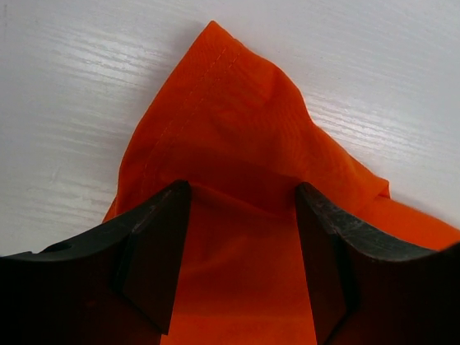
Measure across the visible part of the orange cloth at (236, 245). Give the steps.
Actual size: about 11.5 cm
Edges: (173, 317), (331, 138)
Size in the image = sqrt((331 - 173)^2 + (317 - 138)^2) = 239 px
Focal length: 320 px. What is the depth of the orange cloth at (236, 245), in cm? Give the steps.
Distance = focal length * actual size / size in the image = 320 * 11.5 / 239 = 15.4 cm
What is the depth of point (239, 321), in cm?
16.5
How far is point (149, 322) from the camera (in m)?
0.09
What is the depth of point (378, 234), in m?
0.09
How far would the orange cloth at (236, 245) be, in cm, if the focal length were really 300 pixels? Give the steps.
Distance = focal length * actual size / size in the image = 300 * 11.5 / 239 = 14.4 cm
